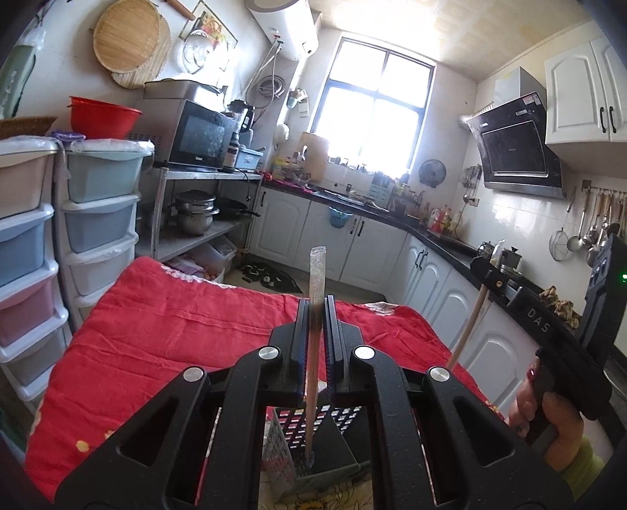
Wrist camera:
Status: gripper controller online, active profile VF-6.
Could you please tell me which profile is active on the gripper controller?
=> The active profile is VF-6.
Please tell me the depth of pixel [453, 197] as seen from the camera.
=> Approximately 7.1 ft.
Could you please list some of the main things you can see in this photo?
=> I can see stacked drawers, a microwave, a red cloth, white cabinets, a range hood, hanging utensils, a window and a black gripper.
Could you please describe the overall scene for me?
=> This is a bright kitchen with white cabinets and a dark countertop running beneath a window and along the right side. A table covered in red fabric is in the foreground, with a black gripper holding a slim stick upright above a basket. Storage drawers and a metal rack stand on the left, and a hand holds a second black device on the right.
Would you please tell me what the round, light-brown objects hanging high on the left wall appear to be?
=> They appear to be round wooden cutting boards.
